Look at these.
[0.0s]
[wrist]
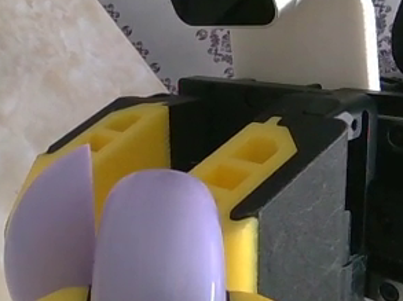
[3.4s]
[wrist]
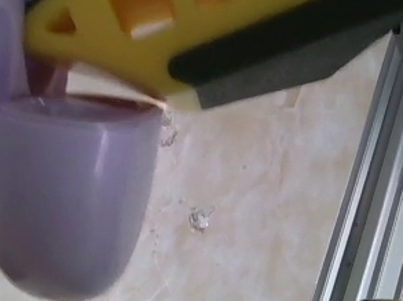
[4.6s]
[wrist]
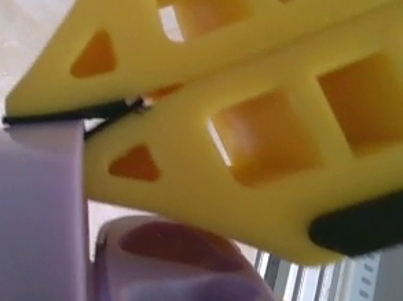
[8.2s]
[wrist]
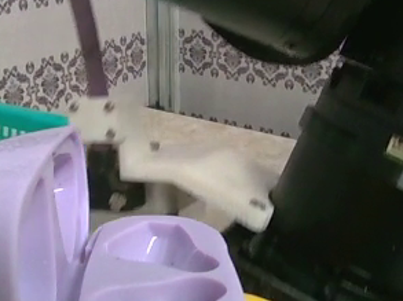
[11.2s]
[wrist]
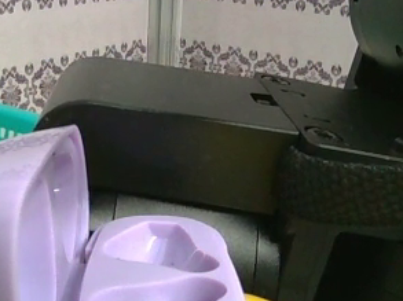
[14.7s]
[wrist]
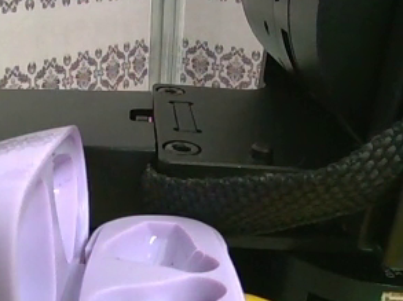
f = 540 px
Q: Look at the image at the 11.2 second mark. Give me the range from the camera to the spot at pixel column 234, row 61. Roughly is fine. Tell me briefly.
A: The spot at pixel column 234, row 61 sits about 31 inches away.
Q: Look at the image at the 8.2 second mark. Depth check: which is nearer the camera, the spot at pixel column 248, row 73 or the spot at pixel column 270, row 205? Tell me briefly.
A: The closer one is the spot at pixel column 270, row 205.
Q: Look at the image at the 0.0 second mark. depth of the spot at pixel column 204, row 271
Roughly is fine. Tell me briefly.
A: 3 inches or so.
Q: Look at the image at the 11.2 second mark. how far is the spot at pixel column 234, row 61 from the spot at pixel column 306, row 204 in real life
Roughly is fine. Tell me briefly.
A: They're about 28 inches apart.
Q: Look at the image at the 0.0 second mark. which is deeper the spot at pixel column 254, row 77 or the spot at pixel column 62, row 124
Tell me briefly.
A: The spot at pixel column 62, row 124, I'd say.
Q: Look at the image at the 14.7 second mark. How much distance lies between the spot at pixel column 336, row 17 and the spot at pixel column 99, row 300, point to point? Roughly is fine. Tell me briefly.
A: Approximately 2 inches.
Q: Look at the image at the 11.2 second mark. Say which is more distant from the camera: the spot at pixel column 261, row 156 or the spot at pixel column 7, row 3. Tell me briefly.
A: That would be the spot at pixel column 7, row 3.
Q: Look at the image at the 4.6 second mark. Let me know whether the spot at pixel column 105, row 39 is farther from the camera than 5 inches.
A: No.
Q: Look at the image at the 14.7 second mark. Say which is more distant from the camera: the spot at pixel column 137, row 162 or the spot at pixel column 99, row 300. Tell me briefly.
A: The spot at pixel column 137, row 162 is deeper.
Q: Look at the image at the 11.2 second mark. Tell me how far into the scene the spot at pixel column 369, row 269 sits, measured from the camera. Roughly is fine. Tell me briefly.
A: Estimated at 5 inches.
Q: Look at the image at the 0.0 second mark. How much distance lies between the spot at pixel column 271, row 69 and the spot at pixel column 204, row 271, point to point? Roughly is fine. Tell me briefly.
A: My estimate is 5 inches.
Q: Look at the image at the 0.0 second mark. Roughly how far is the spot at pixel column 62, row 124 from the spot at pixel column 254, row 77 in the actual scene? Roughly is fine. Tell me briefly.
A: ~11 inches
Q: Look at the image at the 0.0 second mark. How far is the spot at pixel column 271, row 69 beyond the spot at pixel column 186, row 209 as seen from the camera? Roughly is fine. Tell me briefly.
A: by 4 inches
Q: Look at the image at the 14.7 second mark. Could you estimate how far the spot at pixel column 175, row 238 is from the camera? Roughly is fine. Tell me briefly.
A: 3 inches.
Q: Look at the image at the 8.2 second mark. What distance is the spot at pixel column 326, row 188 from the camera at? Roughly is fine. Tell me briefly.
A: Looks like 6 inches.
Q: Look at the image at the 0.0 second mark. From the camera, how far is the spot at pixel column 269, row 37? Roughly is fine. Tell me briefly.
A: Estimated at 7 inches.
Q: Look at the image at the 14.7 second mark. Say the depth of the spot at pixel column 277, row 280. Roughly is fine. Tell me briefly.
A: The depth is 5 inches.
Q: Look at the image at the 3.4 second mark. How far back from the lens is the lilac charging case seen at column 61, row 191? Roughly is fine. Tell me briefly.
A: Around 3 inches.
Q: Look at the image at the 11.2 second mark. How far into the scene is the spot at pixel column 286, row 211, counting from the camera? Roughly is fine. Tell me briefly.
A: I'd say 4 inches.
